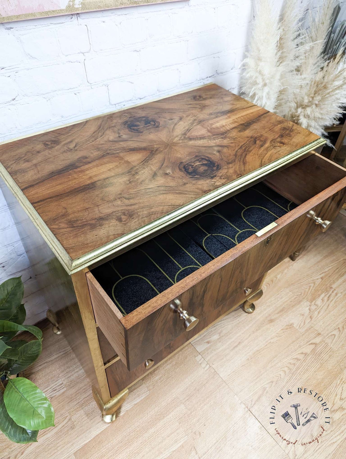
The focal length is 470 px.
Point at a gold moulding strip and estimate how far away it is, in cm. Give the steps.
Pixel: (191, 209)
Opposite edges: (71, 270), (325, 141)
Apparent span = √((325 − 71)² + (270 − 141)²) = 285 px
Physical span ≈ 66.5 cm
Depth = focal length × physical span ÷ apparent span = 470 × 66.5 ÷ 285 = 109.7 cm
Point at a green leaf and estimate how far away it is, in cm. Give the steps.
Pixel: (28, 405)
Opposite edges: (7, 380), (47, 427)
Apparent span = √((47 − 7)² + (427 − 380)²) = 62 px
Physical span ≈ 15.1 cm
Depth = focal length × physical span ÷ apparent span = 470 × 15.1 ÷ 62 = 114.5 cm
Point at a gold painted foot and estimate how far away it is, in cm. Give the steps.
Pixel: (110, 405)
Opposite edges: (101, 411), (128, 390)
Apparent span = √((128 − 101)² + (411 − 390)²) = 34 px
Physical span ≈ 10.3 cm
Depth = focal length × physical span ÷ apparent span = 470 × 10.3 ÷ 34 = 142.4 cm
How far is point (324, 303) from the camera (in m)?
1.779
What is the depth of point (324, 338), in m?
1.670
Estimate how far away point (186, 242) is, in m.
1.325
